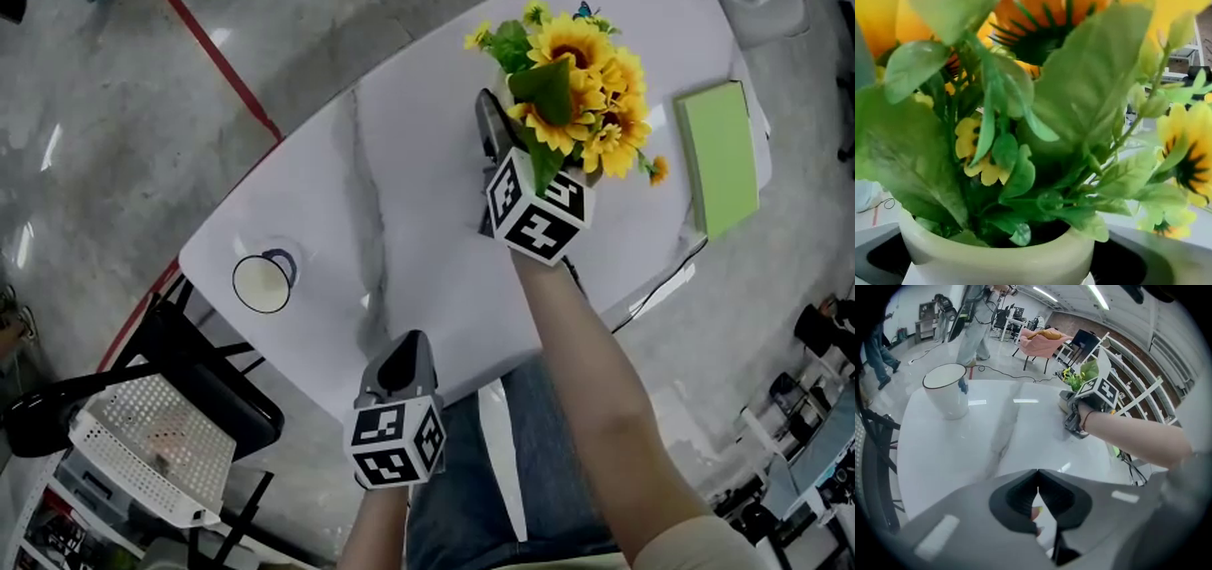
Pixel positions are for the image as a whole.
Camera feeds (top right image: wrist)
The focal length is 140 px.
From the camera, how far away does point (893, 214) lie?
527 mm

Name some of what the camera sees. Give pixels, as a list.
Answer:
- cream flower pot (996, 270)

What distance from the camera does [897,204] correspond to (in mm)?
623

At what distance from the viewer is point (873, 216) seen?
45.3 centimetres

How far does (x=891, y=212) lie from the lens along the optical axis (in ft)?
1.75
